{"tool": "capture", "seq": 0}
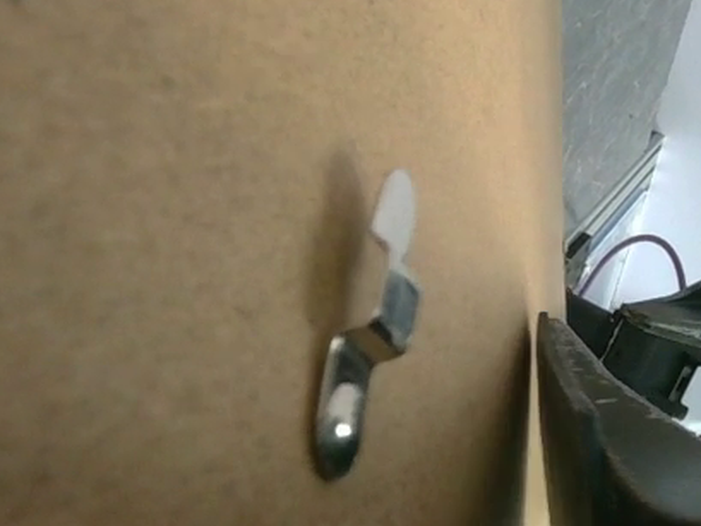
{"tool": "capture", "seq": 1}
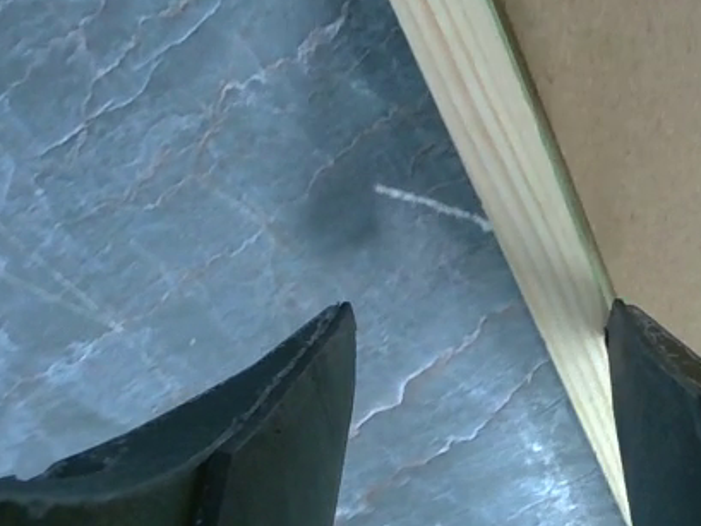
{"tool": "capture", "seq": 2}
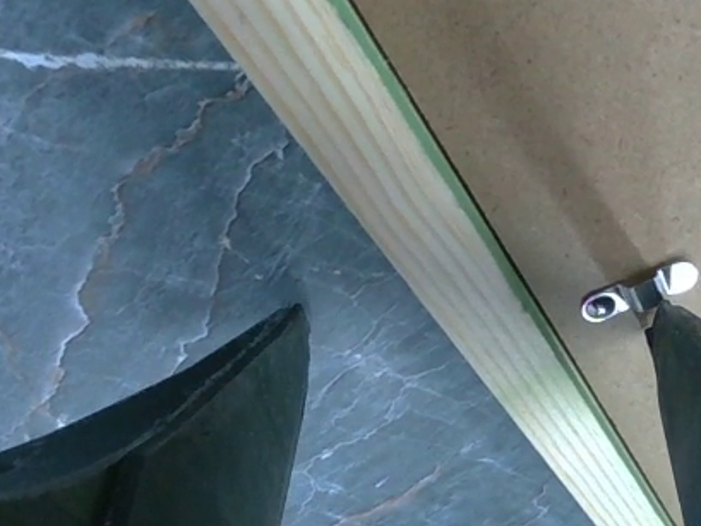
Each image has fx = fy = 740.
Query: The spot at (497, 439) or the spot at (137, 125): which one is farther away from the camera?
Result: the spot at (497, 439)
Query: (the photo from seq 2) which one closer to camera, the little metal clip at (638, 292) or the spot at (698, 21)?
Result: the spot at (698, 21)
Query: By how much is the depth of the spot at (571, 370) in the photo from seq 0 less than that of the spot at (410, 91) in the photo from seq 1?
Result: 4.7 centimetres
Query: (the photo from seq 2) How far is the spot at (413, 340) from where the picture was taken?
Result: 16.4 centimetres
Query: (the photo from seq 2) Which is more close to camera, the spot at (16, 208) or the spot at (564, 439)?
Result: the spot at (16, 208)
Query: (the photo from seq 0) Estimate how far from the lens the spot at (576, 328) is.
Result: 61.7 centimetres
